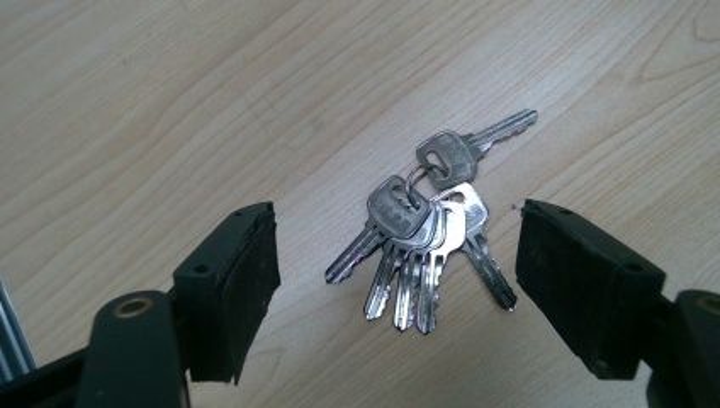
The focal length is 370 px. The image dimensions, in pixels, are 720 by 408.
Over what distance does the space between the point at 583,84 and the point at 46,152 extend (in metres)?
0.25

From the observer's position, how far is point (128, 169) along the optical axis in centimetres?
17.6

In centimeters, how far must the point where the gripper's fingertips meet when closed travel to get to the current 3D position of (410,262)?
3.7

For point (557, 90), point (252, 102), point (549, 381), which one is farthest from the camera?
point (252, 102)

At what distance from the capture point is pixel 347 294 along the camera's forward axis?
0.15 m

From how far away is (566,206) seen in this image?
14.2cm

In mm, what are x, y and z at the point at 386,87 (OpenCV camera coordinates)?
(12, -52, 164)

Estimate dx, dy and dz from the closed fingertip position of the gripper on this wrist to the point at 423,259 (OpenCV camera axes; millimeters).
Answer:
(15, 14, 31)

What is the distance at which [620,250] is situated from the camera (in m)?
0.07

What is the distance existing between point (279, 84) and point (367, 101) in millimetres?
43

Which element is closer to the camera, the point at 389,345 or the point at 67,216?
the point at 389,345

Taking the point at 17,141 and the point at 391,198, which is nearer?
the point at 391,198

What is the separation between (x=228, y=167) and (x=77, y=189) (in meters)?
0.08

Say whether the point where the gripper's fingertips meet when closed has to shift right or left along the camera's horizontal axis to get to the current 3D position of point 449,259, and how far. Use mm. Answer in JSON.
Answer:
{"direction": "right", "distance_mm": 25}

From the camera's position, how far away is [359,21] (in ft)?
0.57

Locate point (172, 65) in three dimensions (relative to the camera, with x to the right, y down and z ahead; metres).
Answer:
(-0.095, -0.070, 0.184)

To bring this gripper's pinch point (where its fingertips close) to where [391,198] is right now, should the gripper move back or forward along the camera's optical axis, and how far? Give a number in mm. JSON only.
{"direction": "forward", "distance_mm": 36}

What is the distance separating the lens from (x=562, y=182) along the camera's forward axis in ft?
0.47

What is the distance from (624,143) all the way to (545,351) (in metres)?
0.09

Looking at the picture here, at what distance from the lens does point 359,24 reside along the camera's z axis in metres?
0.17

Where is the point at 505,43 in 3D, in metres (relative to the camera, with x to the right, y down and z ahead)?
(0.063, -0.070, 0.160)

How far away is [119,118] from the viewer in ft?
0.60

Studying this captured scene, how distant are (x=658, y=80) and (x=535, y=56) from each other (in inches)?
1.87

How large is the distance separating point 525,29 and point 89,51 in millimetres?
219

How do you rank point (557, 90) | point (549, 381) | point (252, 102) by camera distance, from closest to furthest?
point (549, 381) < point (557, 90) < point (252, 102)

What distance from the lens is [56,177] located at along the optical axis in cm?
18.1

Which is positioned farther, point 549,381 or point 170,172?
point 170,172
